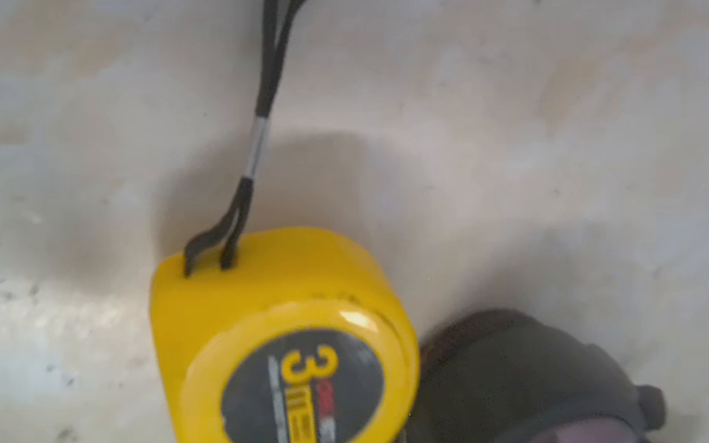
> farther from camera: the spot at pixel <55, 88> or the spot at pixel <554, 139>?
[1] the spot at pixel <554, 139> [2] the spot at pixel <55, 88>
[1] the spot at pixel <554, 139>
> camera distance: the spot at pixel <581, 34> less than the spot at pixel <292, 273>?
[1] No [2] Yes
[1] No
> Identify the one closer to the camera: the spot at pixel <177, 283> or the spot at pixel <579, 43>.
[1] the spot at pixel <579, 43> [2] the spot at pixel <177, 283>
[2] the spot at pixel <177, 283>
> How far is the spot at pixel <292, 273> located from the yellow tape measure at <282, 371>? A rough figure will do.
0.02 m
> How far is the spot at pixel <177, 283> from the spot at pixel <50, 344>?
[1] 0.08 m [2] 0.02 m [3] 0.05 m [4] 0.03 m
[4] 0.03 m
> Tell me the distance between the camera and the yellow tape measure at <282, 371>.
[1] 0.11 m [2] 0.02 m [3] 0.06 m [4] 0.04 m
[1] 0.11 m
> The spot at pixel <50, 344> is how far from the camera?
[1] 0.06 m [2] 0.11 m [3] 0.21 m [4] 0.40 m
[2] 0.11 m
